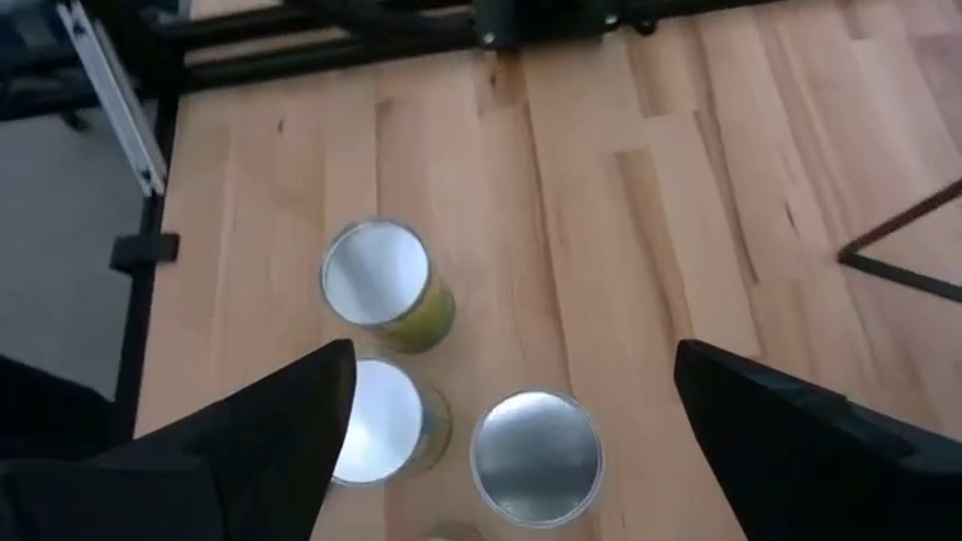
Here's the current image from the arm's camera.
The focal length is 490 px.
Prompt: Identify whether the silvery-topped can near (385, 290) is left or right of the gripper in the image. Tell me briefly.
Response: Going by the photo, left.

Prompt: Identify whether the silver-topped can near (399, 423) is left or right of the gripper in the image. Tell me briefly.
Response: Going by the photo, left.

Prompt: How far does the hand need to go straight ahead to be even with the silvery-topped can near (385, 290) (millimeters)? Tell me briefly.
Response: Roughly 164 mm.

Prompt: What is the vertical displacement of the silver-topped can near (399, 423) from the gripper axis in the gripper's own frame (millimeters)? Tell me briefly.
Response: Nudge it 108 mm down.

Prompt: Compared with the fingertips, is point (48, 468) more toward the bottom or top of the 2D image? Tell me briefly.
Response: Point (48, 468) is nearer the bottom of the 2D image than the fingertips.

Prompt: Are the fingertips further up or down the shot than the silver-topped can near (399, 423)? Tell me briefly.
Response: In the shot, the fingertips appear further up.

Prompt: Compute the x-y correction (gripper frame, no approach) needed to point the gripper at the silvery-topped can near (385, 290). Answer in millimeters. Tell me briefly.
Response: Move 65 mm left and 52 mm down.

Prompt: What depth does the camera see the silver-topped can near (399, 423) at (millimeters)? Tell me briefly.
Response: That's 257 mm.

